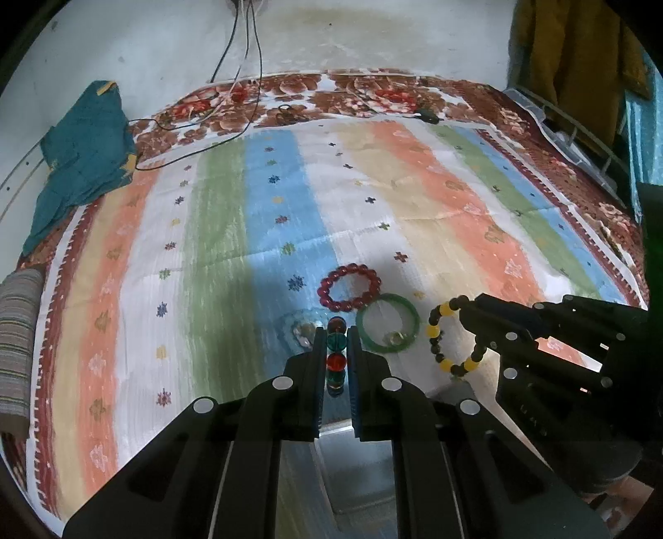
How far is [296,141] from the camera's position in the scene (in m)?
0.526

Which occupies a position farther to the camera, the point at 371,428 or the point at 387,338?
the point at 387,338

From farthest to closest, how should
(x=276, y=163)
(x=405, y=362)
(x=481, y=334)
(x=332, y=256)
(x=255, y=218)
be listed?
(x=276, y=163)
(x=255, y=218)
(x=332, y=256)
(x=405, y=362)
(x=481, y=334)

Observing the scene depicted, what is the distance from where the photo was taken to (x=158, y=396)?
0.703 feet

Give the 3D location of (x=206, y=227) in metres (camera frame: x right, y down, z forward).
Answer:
(-0.208, -0.075, 0.367)

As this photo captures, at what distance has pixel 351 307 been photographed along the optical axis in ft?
0.976

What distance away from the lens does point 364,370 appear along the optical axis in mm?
89

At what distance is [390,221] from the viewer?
0.375 m

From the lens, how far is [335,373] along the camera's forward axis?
118mm

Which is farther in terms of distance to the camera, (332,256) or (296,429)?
(332,256)

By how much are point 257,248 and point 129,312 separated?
0.710 feet

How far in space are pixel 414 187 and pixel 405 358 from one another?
0.309m

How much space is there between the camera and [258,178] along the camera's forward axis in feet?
1.437

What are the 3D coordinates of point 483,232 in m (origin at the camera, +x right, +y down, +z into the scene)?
(0.250, -0.070, 0.377)

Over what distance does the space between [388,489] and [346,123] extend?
73.2 cm

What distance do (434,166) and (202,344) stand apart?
1.744 ft

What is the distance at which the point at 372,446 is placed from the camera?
0.202m
